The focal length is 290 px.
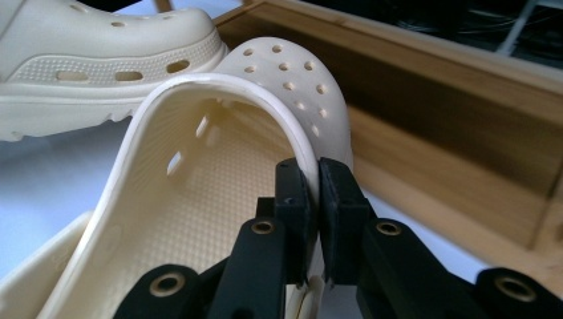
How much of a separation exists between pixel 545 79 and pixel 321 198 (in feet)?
1.10

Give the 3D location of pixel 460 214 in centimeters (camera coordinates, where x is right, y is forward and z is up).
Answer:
(12.6, 20.0, -3.8)

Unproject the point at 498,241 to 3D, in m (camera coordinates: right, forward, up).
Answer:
(0.142, 0.186, -0.052)

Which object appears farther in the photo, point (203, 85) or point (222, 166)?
point (222, 166)

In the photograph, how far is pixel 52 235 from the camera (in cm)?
22.7

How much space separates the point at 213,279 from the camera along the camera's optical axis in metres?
0.06

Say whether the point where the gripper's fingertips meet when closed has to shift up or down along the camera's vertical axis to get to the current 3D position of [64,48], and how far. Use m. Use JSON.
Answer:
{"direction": "up", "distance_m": 0.082}

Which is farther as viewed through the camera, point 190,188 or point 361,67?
point 361,67

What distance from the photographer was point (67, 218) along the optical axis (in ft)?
0.78

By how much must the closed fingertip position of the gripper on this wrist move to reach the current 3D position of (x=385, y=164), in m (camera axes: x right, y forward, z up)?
(0.079, 0.127, 0.005)

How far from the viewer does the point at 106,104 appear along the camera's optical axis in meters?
0.22

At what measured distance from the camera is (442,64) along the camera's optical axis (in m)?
0.32

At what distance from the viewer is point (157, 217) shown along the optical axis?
17.1 cm

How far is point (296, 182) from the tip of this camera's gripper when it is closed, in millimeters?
24

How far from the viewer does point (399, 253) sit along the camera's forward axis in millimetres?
61

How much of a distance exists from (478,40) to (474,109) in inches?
75.56

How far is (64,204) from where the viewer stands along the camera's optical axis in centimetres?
24.6

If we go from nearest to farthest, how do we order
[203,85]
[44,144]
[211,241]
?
[203,85], [211,241], [44,144]

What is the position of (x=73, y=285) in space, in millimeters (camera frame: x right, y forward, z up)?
(-80, 110, -48)

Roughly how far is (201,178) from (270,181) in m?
0.05

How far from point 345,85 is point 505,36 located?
1909 millimetres

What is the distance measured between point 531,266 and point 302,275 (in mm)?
178

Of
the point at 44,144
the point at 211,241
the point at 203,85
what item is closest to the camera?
the point at 203,85

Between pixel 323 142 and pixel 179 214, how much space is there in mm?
102

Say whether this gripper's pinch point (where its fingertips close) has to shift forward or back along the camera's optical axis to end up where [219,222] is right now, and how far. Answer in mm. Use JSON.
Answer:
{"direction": "forward", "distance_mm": 72}

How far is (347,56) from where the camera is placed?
34.4 cm

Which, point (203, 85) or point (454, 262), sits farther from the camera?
point (454, 262)
